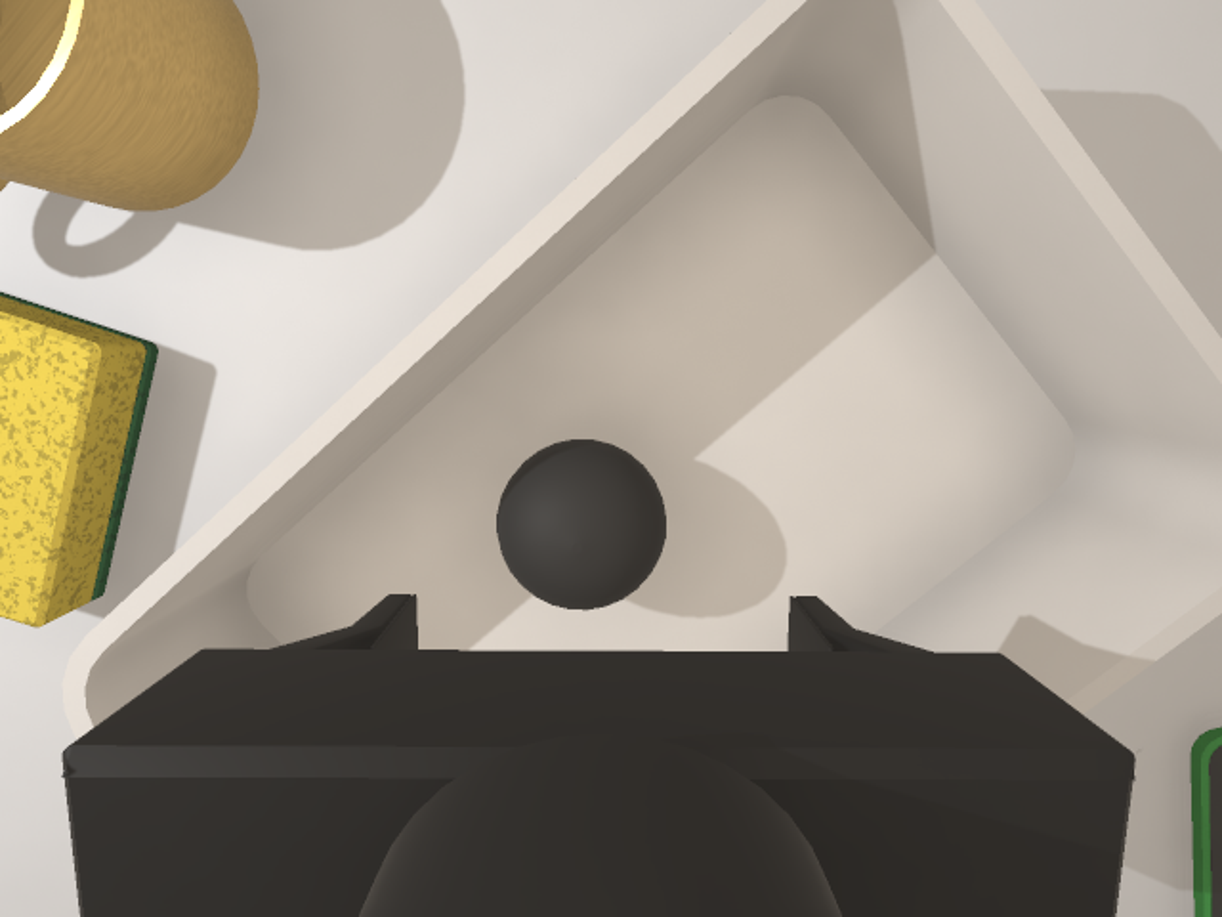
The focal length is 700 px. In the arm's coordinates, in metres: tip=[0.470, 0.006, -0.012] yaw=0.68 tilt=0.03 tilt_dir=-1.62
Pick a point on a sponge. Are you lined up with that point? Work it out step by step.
Sponge: at (63, 453)
Spot straight below the gripper: (607, 561)
Offset right in the image ~ -0.181 m
Offset up in the image ~ 0.027 m
Image right, in the arm's axes = (cos(yaw), sin(yaw)) = (cos(0.68), sin(0.68)) = (0.778, 0.629)
Image up, in the arm's axes = (-sin(yaw), cos(yaw)) = (-0.629, 0.778)
Move = offset right * image right + offset up * image up = -0.181 * (0.778, 0.629) + 0.027 * (-0.629, 0.778) = (-0.158, -0.093) m
New position = tip + move = (0.470, 0.006) + (-0.158, -0.093) = (0.312, -0.087) m
Distance to move = sqrt((-0.158)**2 + (-0.093)**2) = 0.183 m
Lined up (within 0.02 m)? 0.183 >= 0.02, so no
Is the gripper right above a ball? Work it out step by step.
Ball: at (581, 524)
Spot straight below the gripper: (607, 561)
Offset right in the image ~ -0.008 m
Offset up in the image ~ 0.011 m
Image right, in the arm's axes = (cos(yaw), sin(yaw)) = (cos(0.68), sin(0.68)) = (0.778, 0.629)
Image up, in the arm's axes = (-sin(yaw), cos(yaw)) = (-0.629, 0.778)
Move = offset right * image right + offset up * image up = -0.008 * (0.778, 0.629) + 0.011 * (-0.629, 0.778) = (-0.013, 0.004) m
New position = tip + move = (0.470, 0.006) + (-0.013, 0.004) = (0.457, 0.010) m
Distance to move = sqrt((-0.013)**2 + 0.004**2) = 0.014 m
Lined up (within 0.02 m)? 0.014 < 0.02, so yes
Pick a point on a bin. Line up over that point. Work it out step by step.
Bin: at (783, 386)
Spot straight below the gripper: (607, 561)
Offset right in the image ~ 0.063 m
Offset up in the image ~ 0.049 m
Image right, in the arm's axes = (cos(yaw), sin(yaw)) = (cos(0.68), sin(0.68)) = (0.778, 0.629)
Image up, in the arm's axes = (-sin(yaw), cos(yaw)) = (-0.629, 0.778)
Move = offset right * image right + offset up * image up = 0.063 * (0.778, 0.629) + 0.049 * (-0.629, 0.778) = (0.018, 0.078) m
New position = tip + move = (0.470, 0.006) + (0.018, 0.078) = (0.488, 0.084) m
Distance to move = sqrt(0.018**2 + 0.078**2) = 0.080 m
Lined up already (within 0.02 m)? 0.080 >= 0.02, so no
